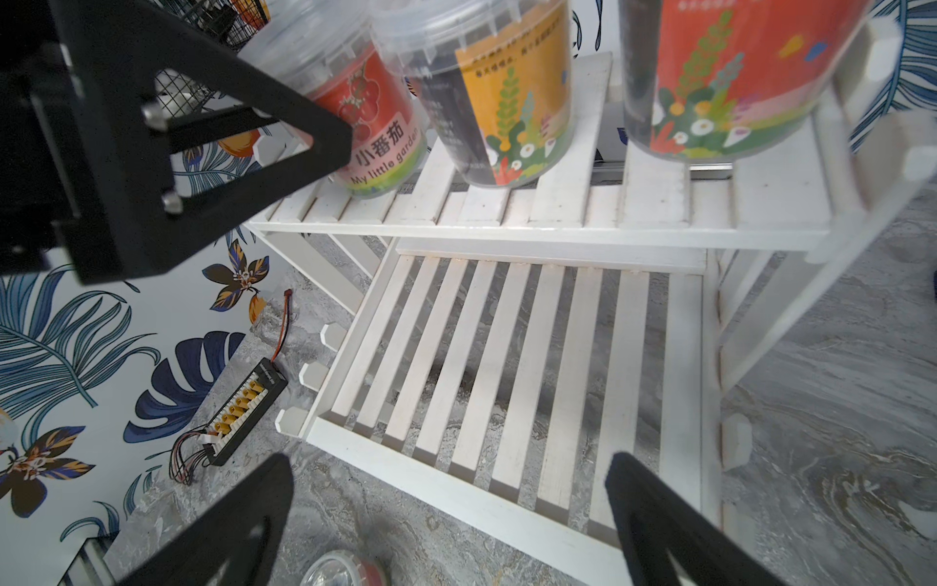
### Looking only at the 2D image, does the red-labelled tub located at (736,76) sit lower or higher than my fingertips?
In the 2D image, the red-labelled tub located at (736,76) appears higher than the fingertips.

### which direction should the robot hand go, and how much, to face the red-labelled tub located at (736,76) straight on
In the wrist camera view, aligning the jaws with the red-labelled tub located at (736,76) takes a move of 0.071 m right and 0.095 m up.

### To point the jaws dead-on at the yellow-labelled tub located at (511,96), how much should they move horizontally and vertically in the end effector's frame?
In the plane normal to the approach direction, the tool must move to align with the yellow-labelled tub located at (511,96) by 0.018 m right and 0.092 m up.

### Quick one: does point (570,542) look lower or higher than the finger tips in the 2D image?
Point (570,542) is lower in the 2D image.

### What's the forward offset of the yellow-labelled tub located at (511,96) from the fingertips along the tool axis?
The fingertips would draw level with the yellow-labelled tub located at (511,96) after a forward move of 0.058 m.

